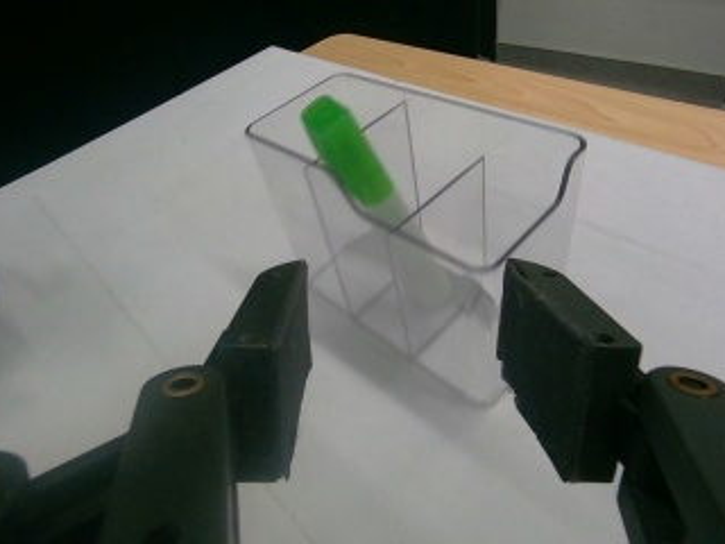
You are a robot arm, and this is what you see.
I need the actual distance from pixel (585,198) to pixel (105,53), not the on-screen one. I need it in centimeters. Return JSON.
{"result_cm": 81}
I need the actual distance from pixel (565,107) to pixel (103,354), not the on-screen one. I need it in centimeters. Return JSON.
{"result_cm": 38}
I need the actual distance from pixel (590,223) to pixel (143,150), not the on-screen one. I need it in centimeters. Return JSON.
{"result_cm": 37}
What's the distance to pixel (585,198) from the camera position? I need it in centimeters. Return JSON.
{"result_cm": 29}
